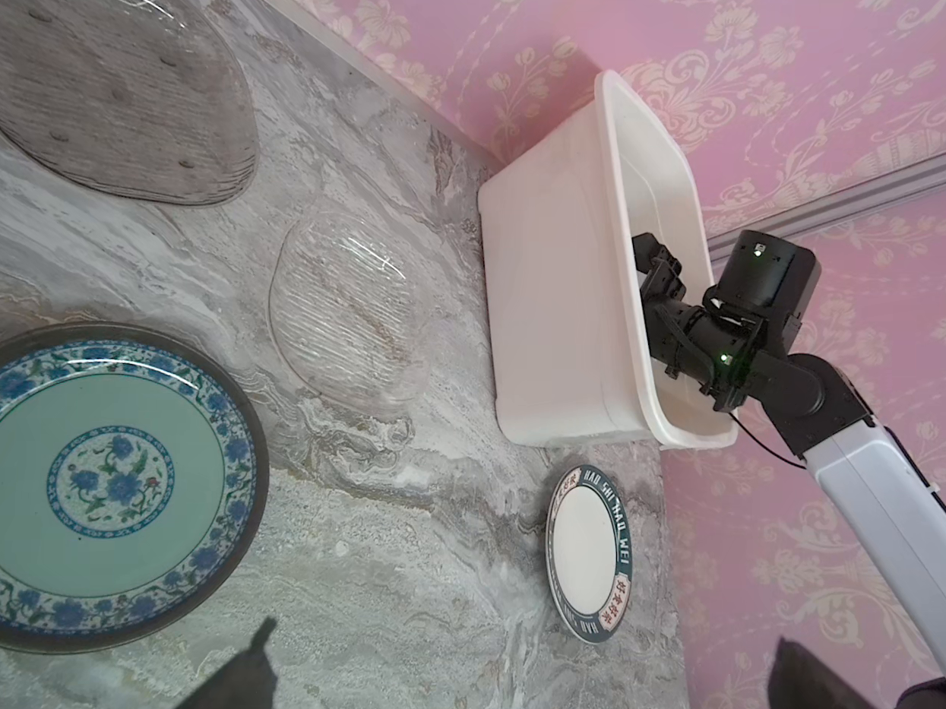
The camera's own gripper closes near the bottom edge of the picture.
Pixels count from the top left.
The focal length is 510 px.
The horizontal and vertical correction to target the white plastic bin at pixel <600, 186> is 76mm right and 27mm up.
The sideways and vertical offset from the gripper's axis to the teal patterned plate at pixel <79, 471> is 221mm left and 67mm down.
